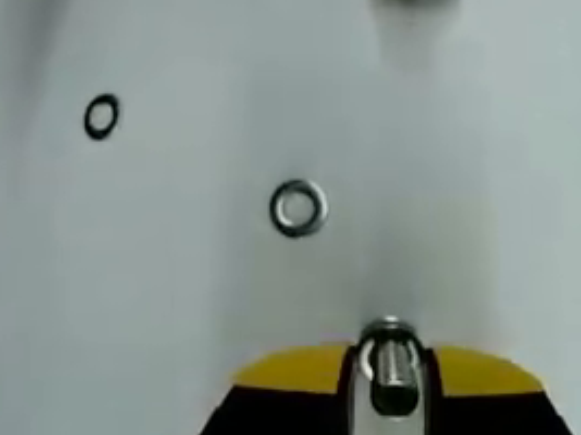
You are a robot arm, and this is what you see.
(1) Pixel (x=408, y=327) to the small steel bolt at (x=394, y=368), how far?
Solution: Pixel (x=408, y=327) and the small steel bolt at (x=394, y=368) sit about 1.6 cm from each other.
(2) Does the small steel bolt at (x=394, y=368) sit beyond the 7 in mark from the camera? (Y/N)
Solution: N
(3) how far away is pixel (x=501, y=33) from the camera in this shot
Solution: The z-distance from the camera to pixel (x=501, y=33) is 14.5 cm.
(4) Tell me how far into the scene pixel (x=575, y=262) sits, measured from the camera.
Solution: The range from the camera to pixel (x=575, y=262) is 13.3 cm.
